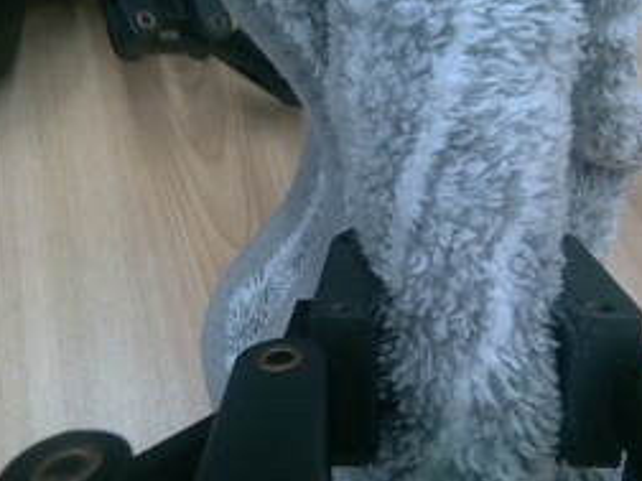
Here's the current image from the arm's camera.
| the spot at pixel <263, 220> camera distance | 20.0 cm |
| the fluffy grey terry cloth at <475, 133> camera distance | 7.0 cm |
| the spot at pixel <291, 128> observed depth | 21.5 cm |
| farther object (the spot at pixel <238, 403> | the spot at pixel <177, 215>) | the spot at pixel <177, 215> |
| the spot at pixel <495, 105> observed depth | 7.0 cm |
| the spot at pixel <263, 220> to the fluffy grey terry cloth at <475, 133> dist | 13.6 cm |
